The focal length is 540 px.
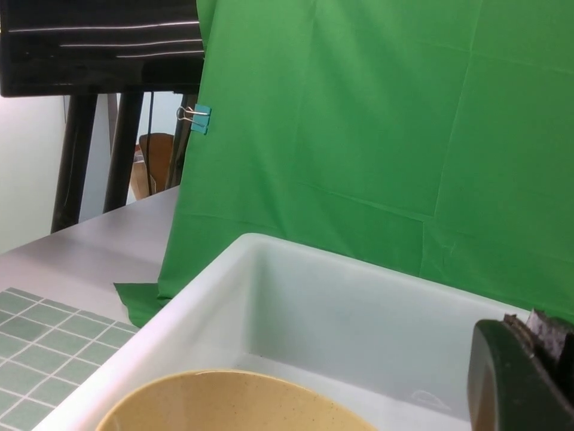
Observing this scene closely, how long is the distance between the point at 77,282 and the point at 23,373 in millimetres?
210

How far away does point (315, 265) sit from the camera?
605mm

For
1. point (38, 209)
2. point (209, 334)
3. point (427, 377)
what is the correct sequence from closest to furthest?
1. point (209, 334)
2. point (427, 377)
3. point (38, 209)

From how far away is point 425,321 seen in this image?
1.944 feet

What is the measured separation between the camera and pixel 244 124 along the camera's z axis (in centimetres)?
62.1

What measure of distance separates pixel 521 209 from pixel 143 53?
0.551 metres

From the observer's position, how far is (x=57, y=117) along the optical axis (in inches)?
81.95

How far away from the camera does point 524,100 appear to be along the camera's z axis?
556 millimetres

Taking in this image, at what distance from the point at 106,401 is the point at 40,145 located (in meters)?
1.943

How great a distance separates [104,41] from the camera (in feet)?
2.368

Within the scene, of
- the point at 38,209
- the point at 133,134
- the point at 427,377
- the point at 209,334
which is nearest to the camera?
the point at 209,334

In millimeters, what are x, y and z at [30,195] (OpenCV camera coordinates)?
(-932, -72, 2036)

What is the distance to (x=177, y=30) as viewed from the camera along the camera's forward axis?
811mm

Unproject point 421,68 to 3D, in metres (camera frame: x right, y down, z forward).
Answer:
(0.143, -0.156, 0.570)

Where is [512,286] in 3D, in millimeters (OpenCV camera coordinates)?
(256, 80, 600)

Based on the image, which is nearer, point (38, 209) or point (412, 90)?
point (412, 90)

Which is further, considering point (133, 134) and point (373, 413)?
point (133, 134)

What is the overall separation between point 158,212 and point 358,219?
543mm

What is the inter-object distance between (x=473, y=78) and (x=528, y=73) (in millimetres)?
56

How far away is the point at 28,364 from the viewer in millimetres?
514

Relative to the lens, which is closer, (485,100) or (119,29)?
(485,100)

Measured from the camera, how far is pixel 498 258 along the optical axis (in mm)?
596

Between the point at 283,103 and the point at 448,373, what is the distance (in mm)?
355
